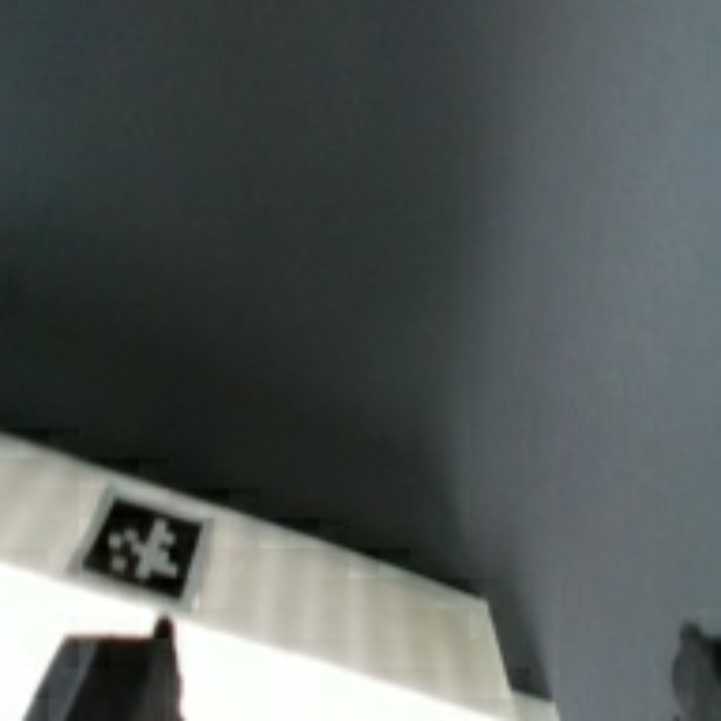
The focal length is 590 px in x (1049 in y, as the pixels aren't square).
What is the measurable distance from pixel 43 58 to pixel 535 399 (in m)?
0.121

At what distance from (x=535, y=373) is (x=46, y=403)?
118 mm

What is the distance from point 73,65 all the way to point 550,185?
108mm

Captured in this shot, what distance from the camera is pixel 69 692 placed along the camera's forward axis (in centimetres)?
7.4

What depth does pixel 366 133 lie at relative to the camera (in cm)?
13.6

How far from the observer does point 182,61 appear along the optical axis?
0.131 m

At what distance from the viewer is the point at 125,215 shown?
0.447 feet

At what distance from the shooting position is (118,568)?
0.415 ft

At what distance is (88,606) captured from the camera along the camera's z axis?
119 millimetres

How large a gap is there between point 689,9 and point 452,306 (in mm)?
66

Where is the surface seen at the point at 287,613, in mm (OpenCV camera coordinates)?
(-16, 31, 131)

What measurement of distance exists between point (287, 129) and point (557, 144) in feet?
0.208

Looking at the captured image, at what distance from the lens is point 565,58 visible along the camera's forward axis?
136mm

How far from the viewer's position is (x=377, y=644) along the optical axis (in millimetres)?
132

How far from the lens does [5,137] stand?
132 mm

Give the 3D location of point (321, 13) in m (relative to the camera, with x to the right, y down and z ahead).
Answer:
(-0.009, -0.043, 0.131)

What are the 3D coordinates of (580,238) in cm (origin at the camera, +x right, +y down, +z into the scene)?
(5.4, -1.7, 14.3)
